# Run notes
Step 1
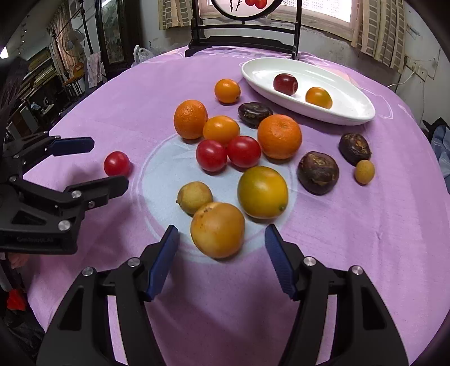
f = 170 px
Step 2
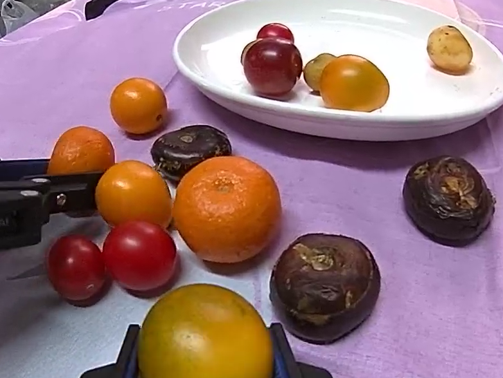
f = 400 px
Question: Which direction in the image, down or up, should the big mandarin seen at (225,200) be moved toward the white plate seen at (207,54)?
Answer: Up

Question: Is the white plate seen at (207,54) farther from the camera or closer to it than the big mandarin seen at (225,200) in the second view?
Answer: Farther

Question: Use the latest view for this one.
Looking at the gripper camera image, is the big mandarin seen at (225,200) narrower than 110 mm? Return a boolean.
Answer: True

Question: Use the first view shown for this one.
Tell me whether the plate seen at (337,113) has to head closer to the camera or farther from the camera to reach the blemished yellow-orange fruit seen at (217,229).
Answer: Closer

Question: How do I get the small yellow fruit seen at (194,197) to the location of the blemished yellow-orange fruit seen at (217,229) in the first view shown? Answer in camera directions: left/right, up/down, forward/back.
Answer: Right: 17 mm; down: 16 mm; back: 26 mm

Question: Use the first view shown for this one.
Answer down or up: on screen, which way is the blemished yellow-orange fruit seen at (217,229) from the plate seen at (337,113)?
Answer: Down

